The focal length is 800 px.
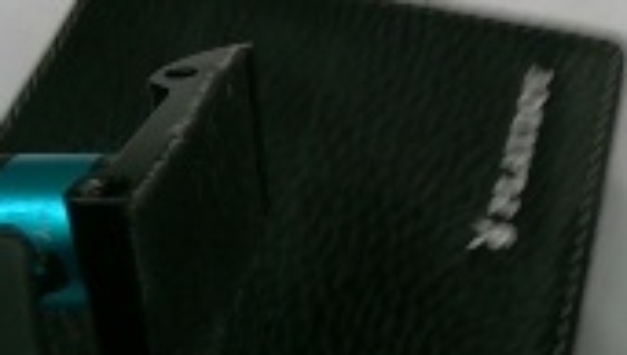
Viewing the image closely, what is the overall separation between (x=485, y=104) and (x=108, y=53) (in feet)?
0.245

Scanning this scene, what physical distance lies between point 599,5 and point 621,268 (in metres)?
0.053

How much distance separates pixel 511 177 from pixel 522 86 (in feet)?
0.060

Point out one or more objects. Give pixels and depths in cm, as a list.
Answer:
- wallet [379, 309]: 12.4 cm

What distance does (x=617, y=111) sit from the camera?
13.2 centimetres

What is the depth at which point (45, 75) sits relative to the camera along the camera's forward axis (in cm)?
16.3

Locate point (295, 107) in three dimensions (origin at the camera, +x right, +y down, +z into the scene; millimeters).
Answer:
(-3, -12, 144)

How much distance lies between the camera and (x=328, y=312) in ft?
0.412

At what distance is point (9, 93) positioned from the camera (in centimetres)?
16.5

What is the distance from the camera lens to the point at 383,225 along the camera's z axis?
13.0 centimetres

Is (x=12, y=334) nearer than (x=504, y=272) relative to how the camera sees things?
Yes

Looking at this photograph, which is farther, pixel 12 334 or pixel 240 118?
pixel 240 118

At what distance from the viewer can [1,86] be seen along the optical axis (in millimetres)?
166

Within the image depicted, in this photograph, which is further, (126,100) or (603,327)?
(126,100)

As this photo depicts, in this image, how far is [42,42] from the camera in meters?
0.170

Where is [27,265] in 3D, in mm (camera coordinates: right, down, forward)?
(-24, 7, 74)

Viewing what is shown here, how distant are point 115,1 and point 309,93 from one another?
0.050 metres

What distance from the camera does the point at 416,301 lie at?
0.123 metres
